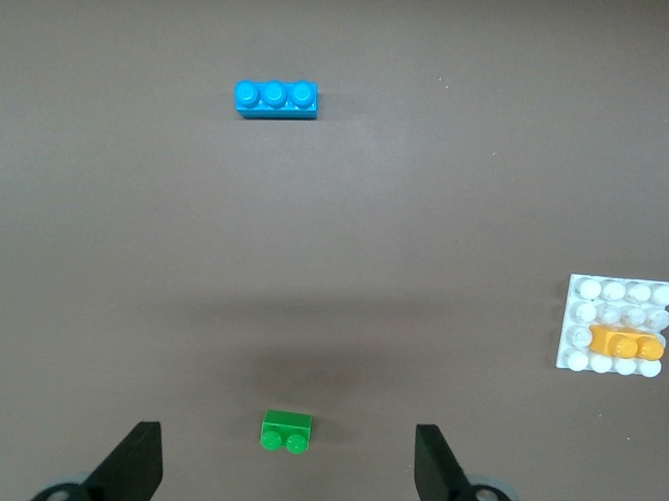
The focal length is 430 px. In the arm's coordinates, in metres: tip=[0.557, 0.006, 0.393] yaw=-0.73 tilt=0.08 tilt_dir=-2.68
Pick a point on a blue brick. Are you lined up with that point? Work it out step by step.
Blue brick: pixel (275, 99)
Going straight down, the gripper lands at: (318, 268)
Error right in the image: about -0.043 m
Error up in the image: about 0.201 m
Image right, in the arm's axes = (cos(yaw), sin(yaw)) = (cos(-0.73), sin(-0.73)) = (0.745, -0.667)
Image up, in the arm's axes = (-sin(yaw), cos(yaw)) = (0.667, 0.745)
Move = error right * image right + error up * image up = -0.043 * (0.745, -0.667) + 0.201 * (0.667, 0.745) = (0.102, 0.178) m
Goal = tip + move = (0.557, 0.006) + (0.102, 0.178) = (0.659, 0.184) m
Length of the move = sqrt(0.102^2 + 0.178^2) = 0.205 m
Lined up (within 0.02 m)? 0.205 >= 0.02, so no
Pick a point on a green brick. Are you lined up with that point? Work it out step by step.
Green brick: pixel (287, 429)
Going straight down, the gripper lands at: (318, 268)
Error right in the image: about -0.042 m
Error up in the image: about -0.202 m
Image right, in the arm's axes = (cos(yaw), sin(yaw)) = (cos(-0.73), sin(-0.73)) = (0.745, -0.667)
Image up, in the arm's axes = (-sin(yaw), cos(yaw)) = (0.667, 0.745)
Move = error right * image right + error up * image up = -0.042 * (0.745, -0.667) + (-0.202) * (0.667, 0.745) = (-0.166, -0.122) m
Goal = tip + move = (0.557, 0.006) + (-0.166, -0.122) = (0.391, -0.116) m
Length of the move = sqrt((-0.166)^2 + (-0.122)^2) = 0.206 m
Lined up (within 0.02 m)? 0.206 >= 0.02, so no
